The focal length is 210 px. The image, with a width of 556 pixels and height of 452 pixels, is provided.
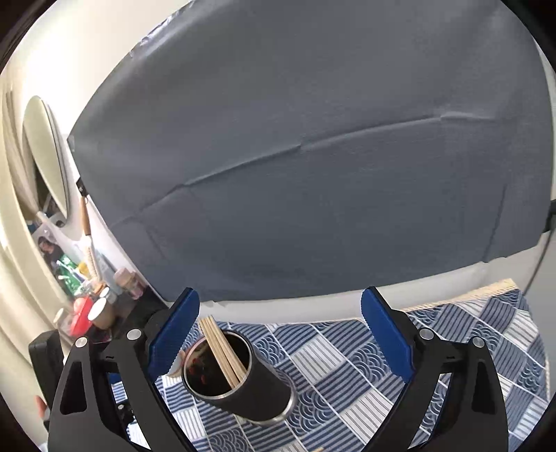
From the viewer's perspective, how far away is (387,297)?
1.259ft

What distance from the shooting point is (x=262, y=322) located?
0.457 meters

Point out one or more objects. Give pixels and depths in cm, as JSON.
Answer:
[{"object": "holder", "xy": [260, 393], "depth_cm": 20.9}]

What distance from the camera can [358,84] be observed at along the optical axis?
21.1cm

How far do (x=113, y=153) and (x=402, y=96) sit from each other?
0.542m

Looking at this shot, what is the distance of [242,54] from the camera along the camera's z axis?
21.2 cm

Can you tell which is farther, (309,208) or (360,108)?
(309,208)

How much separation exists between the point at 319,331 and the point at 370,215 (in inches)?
9.40

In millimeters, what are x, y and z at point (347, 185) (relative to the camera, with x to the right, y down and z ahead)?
(102, -67, 294)

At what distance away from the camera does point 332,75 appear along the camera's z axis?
21.2cm

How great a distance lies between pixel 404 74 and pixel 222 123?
0.267 metres

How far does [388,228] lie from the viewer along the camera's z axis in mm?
319

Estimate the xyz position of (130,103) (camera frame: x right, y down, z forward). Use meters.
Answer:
(-0.274, -0.239, 0.273)

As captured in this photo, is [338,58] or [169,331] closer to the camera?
[169,331]

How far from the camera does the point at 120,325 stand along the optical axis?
48.2 centimetres

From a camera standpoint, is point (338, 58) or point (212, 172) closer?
point (338, 58)

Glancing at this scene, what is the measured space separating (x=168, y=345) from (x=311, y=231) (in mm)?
303

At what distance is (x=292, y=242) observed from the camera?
0.376 metres
